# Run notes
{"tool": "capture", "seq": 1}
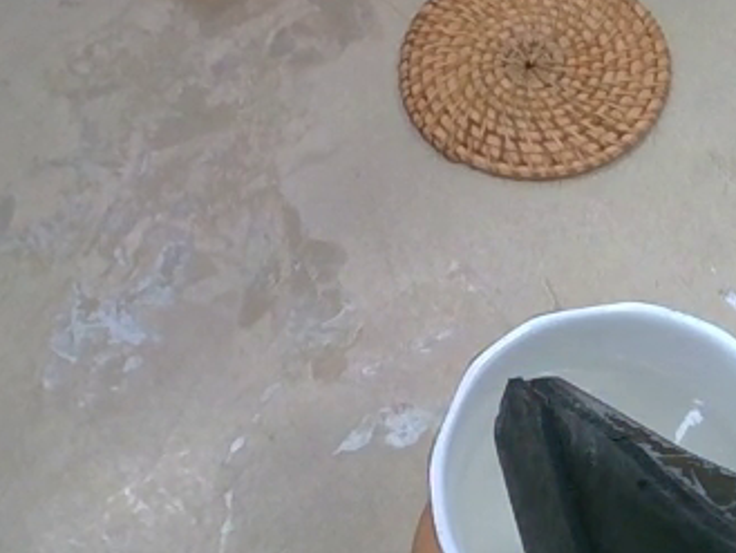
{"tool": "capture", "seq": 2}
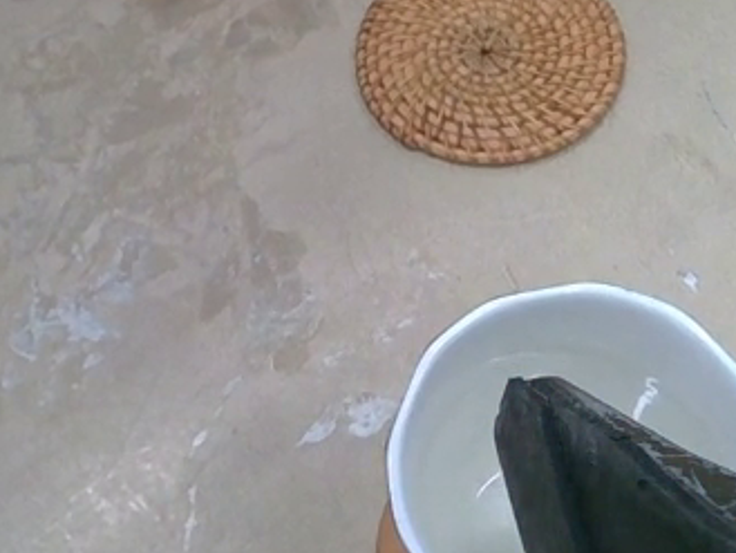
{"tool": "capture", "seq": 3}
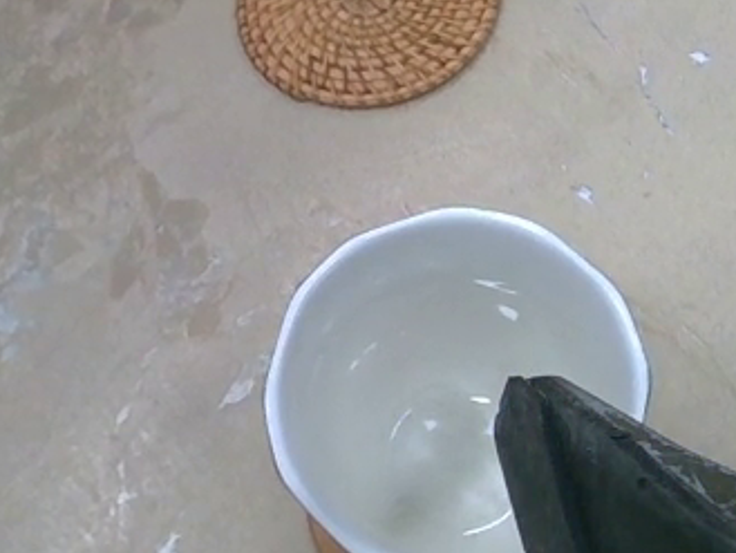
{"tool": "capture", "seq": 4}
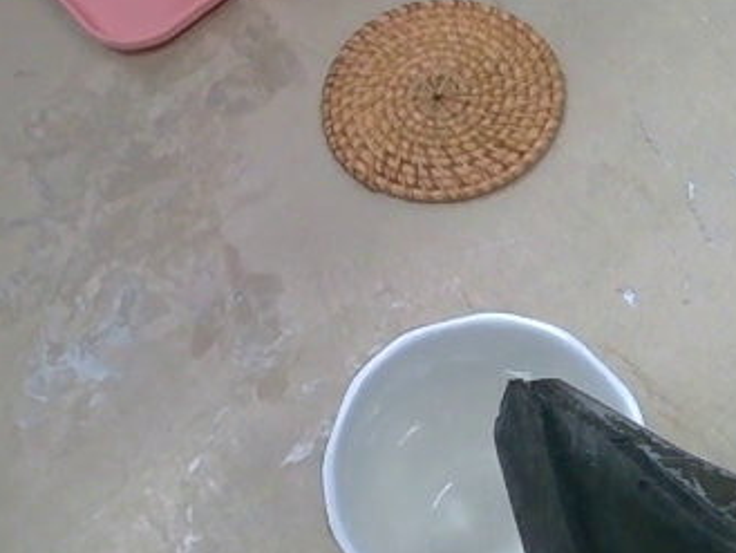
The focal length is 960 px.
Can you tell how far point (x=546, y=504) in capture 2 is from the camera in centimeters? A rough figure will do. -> 14
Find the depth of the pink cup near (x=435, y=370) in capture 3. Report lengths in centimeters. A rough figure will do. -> 25
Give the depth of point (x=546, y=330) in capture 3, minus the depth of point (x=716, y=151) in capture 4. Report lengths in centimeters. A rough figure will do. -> -17
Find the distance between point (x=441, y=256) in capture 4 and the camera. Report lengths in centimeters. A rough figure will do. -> 40
